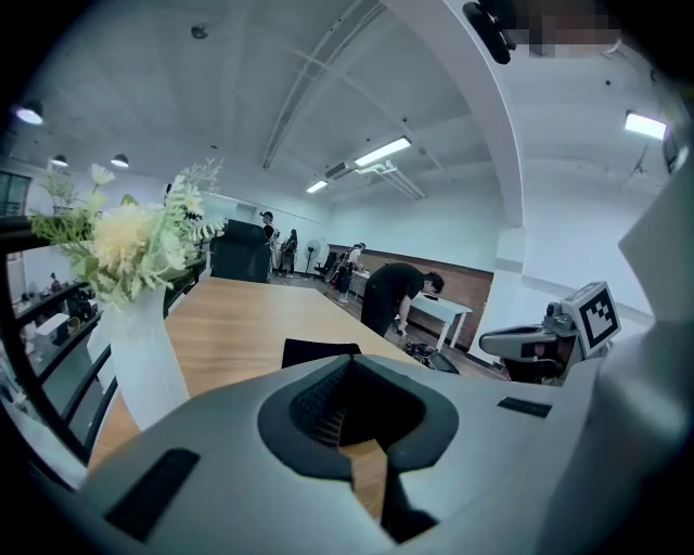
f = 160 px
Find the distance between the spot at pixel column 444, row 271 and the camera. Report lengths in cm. 281.1cm.
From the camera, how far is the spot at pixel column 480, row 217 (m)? 2.289m.
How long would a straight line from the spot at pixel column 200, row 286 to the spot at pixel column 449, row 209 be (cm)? 368.9cm.
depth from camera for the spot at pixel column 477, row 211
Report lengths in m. 2.333m.
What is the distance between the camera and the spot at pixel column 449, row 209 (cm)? 276.2cm.
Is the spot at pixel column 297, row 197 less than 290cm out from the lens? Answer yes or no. No.
